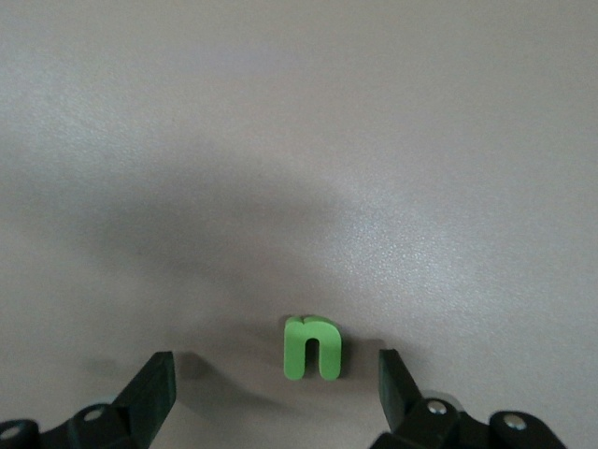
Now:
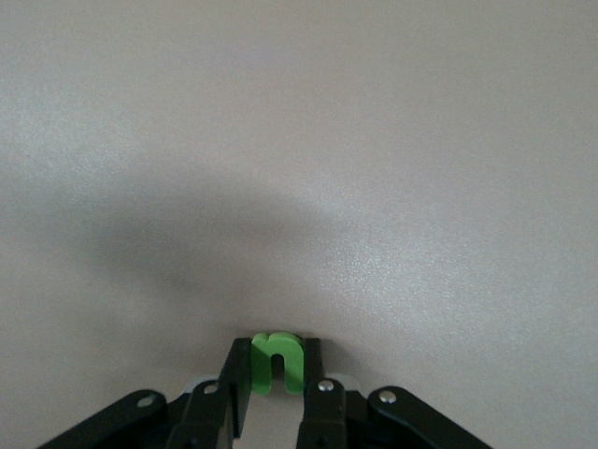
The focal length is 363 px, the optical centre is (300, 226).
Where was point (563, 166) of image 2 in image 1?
out of view
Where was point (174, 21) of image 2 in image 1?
out of view
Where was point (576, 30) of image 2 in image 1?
out of view
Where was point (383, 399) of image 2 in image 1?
on the gripper
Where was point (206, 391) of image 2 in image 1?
on the gripper
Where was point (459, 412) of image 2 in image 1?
[523, 397]
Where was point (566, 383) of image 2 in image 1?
out of view
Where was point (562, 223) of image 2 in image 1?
out of view
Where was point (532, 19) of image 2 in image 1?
out of view
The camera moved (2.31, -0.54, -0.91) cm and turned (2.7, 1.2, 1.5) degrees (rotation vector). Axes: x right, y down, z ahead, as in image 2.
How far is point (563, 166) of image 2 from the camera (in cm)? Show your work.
Same point in image 1: out of view, so can't triangulate
Depth by eye ≈ 17.0 cm
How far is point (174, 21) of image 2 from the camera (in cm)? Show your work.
Same point in image 1: out of view, so can't triangulate
Depth by eye ≈ 17.0 cm
